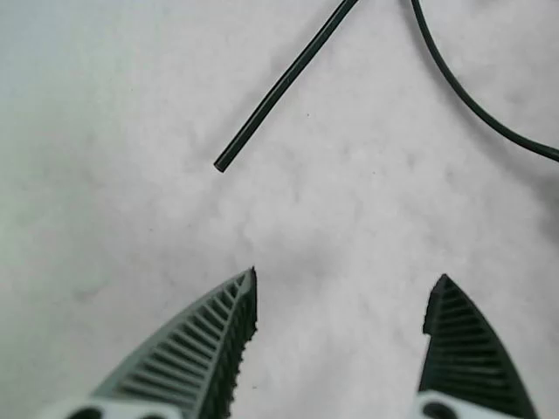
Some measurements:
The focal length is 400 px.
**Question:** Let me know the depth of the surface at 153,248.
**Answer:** It's 6.4 inches away.

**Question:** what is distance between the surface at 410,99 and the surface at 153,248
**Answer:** Close to 4.7 inches.

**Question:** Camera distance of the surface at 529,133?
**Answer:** 5.9 inches or so.

